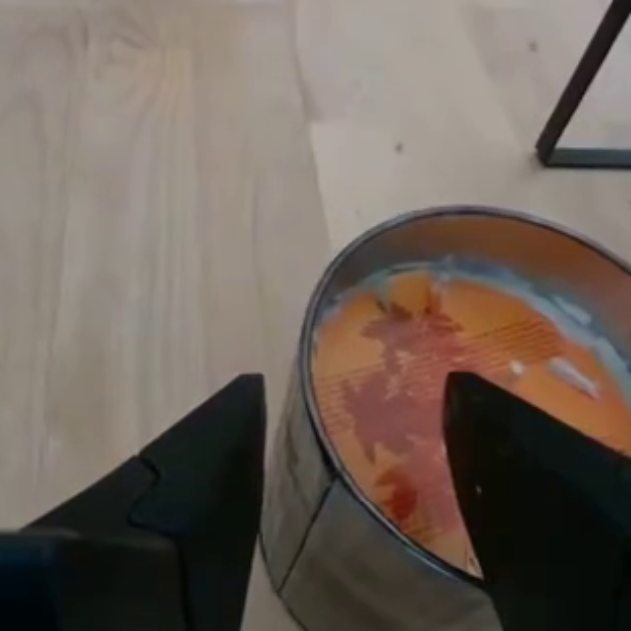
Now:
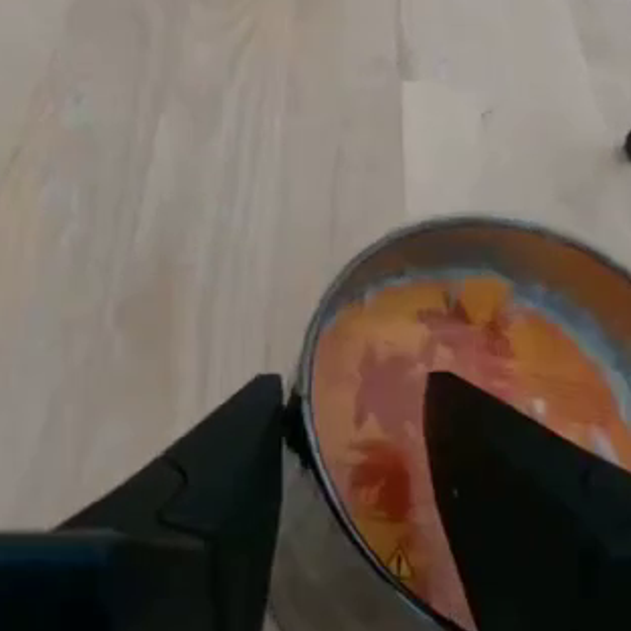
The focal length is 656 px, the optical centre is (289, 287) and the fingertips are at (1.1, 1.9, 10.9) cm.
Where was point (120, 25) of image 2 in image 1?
[15, 111]
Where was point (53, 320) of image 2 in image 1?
out of view
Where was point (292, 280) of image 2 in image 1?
[225, 350]
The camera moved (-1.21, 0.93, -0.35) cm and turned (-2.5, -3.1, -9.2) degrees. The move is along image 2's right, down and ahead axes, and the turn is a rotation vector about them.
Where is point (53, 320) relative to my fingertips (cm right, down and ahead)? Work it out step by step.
In image 1: out of view, so can't triangulate
Estimated depth ≈ 19.1 cm
Right of the camera = (x − centre x) × depth / focal length = (53 − 289) × 19.1 / 656 = -6.9 cm
Down from the camera = (y − centre y) × depth / focal length = (320 − 287) × 19.1 / 656 = 1.0 cm
From the fingertips = (right, down, depth) − fingertips = (-6.9, 1.0, 19.1) − (1.1, 1.9, 10.9) = (-8.0, -0.9, 8.2) cm
Between the fingers? no
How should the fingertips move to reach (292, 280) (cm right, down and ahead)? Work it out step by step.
In image 1: (225, 350)
Lens distortion: small
Without the rotation = (225, 350) rotated by (2.5, 3.1, 9.2) degrees = (254, 313)
Parallax in x = 254 − 292 = -38 px
Pixels from centre = 254 − 289 = -35 px
Depth = (focal length × move right − pixels from centre × move ahead) / parallax = (656 × (-1.21) − (-35) × (-0.35)) / (-38) = (-793.76 − 12.25) / (-38) = -806.01 / (-38) = 21.2 cm
Right of the camera = (x − centre x) × depth / focal length = (292 − 289) × 21.2 / 656 = 0.1 cm
Down from the camera = (y − centre y) × depth / focal length = (280 − 287) × 21.2 / 656 = -0.2 cm
From the fingertips = (right, down, depth) − fingertips = (0.1, -0.2, 21.2) − (1.1, 1.9, 10.9) = (-1.0, -2.1, 10.3) cm
Between the fingers? no
